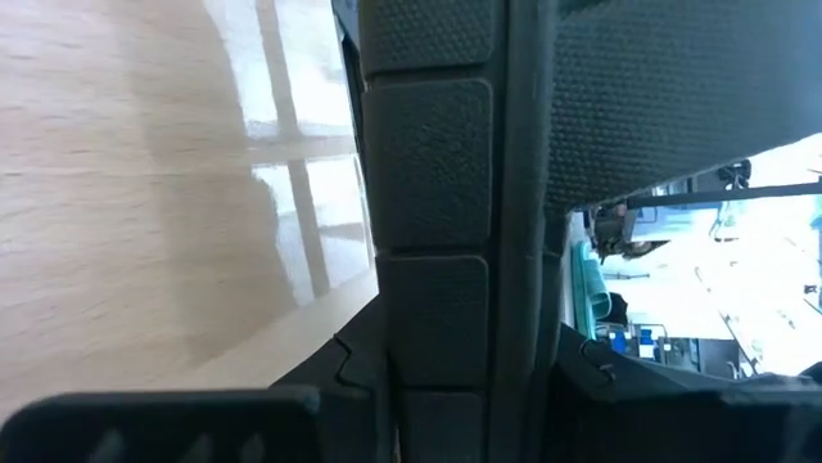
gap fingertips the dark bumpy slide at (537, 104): 6.5 cm
